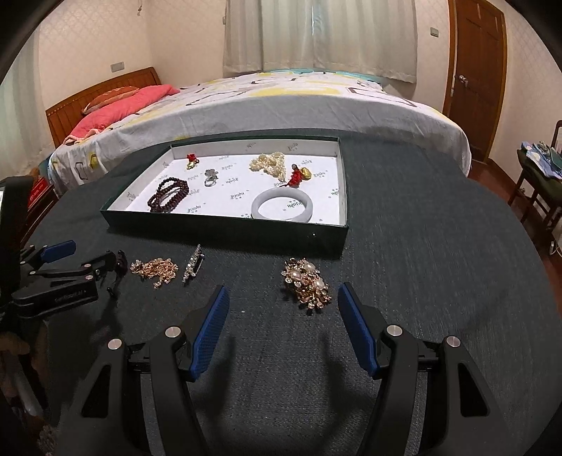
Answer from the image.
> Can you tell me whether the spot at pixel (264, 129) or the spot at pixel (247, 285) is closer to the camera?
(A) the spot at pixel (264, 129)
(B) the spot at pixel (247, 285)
(B)
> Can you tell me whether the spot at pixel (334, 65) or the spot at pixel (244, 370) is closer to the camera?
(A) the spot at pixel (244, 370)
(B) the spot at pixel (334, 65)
(A)
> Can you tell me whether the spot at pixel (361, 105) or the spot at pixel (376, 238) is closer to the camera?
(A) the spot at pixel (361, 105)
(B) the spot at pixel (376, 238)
(B)
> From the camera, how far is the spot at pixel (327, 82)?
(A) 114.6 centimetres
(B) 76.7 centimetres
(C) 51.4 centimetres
(B)
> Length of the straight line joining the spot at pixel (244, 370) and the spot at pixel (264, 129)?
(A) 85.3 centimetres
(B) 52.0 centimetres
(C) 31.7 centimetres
(B)
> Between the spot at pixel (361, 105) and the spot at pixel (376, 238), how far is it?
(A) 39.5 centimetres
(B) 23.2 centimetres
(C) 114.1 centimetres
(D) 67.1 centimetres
(A)
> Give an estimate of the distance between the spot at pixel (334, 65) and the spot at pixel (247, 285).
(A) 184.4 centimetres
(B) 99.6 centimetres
(A)
